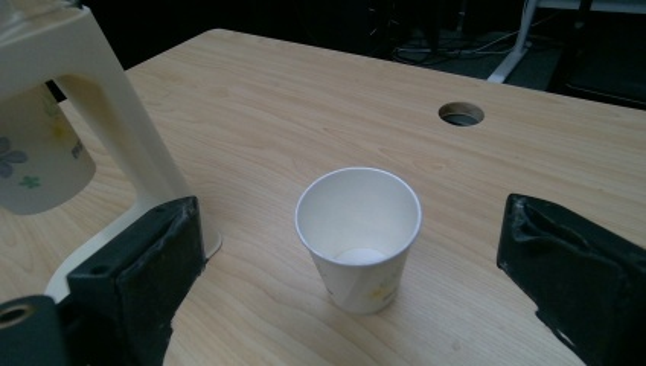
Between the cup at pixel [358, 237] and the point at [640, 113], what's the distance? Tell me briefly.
Straight line: 0.337 metres.

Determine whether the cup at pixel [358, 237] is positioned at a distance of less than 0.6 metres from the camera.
yes

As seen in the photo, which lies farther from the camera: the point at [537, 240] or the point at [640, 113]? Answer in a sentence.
The point at [640, 113] is deeper.

